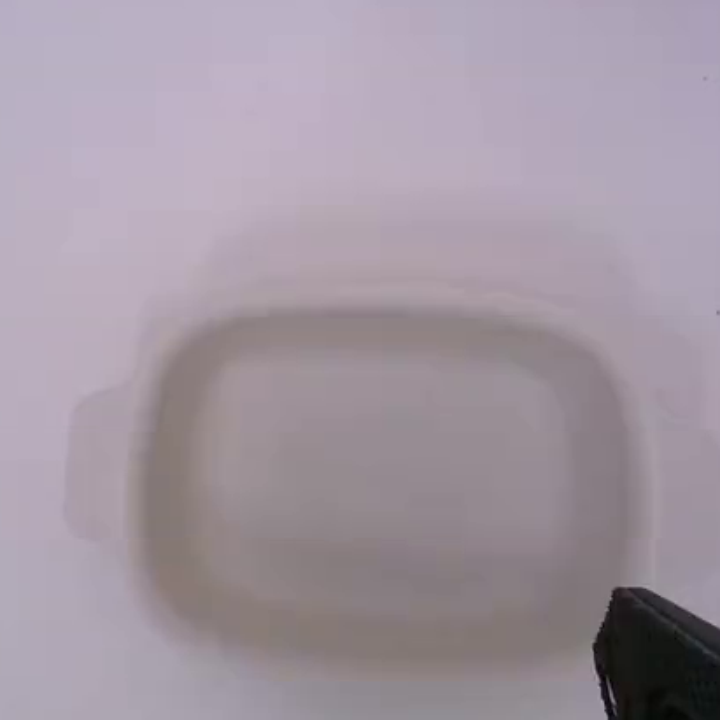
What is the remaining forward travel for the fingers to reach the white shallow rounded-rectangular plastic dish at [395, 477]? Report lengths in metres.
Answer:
0.174 metres
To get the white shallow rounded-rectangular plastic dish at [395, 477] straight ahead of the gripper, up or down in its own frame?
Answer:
down
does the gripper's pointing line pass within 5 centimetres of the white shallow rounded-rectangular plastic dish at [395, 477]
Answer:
no
